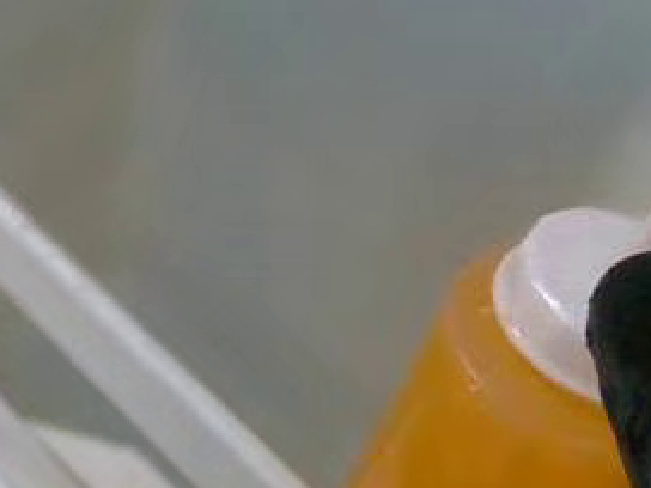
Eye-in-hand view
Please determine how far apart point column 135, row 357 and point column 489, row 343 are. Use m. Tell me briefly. 0.07 meters
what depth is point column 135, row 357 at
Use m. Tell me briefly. Estimated at 0.19 meters.
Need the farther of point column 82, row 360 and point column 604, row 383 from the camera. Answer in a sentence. Point column 82, row 360 is the more distant one.
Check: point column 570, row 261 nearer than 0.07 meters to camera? no
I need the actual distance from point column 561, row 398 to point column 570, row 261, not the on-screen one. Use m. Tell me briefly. approx 0.02 meters
